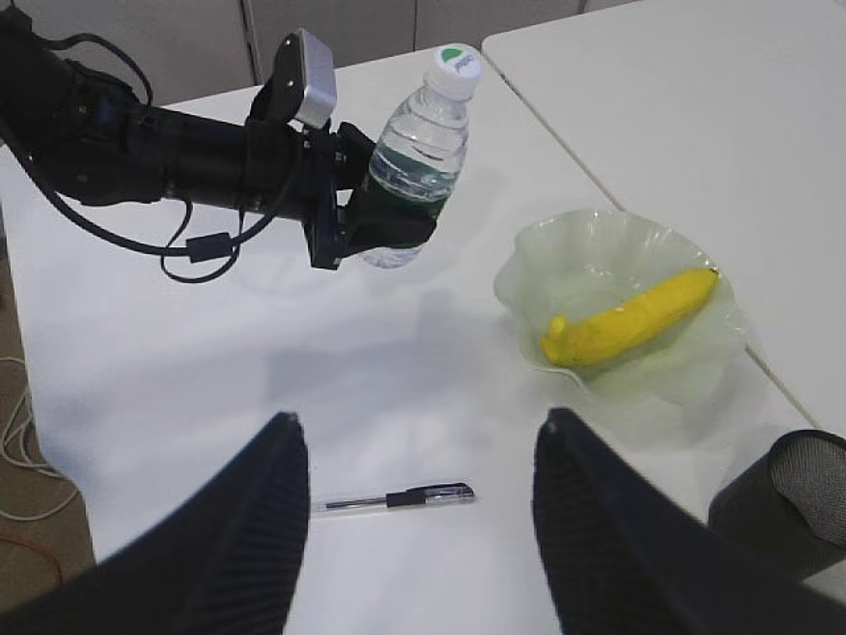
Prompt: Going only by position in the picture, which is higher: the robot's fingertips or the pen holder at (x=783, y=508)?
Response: the robot's fingertips

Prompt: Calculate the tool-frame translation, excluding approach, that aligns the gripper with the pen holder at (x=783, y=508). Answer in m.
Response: right: 0.239, down: 0.229

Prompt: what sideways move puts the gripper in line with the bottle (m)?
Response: right: 0.007

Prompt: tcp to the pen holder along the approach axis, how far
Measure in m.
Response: 0.220

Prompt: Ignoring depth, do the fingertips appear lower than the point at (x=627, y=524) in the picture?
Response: no

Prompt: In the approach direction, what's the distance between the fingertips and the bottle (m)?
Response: 0.325

